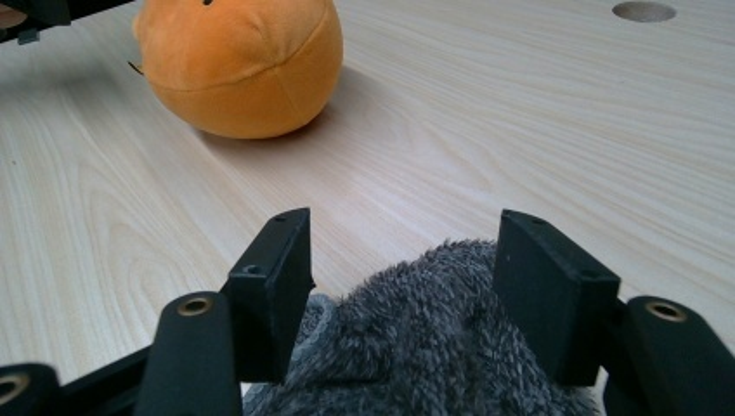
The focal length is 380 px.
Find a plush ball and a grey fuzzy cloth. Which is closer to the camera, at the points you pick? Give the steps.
Plush ball: pixel (241, 56), depth ~ 19.7 cm
Grey fuzzy cloth: pixel (401, 330), depth ~ 12.1 cm
Comparison: 12.1 < 19.7
Closer to the camera: grey fuzzy cloth
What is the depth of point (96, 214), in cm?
23.0
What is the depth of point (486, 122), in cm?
25.0
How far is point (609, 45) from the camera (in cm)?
30.2
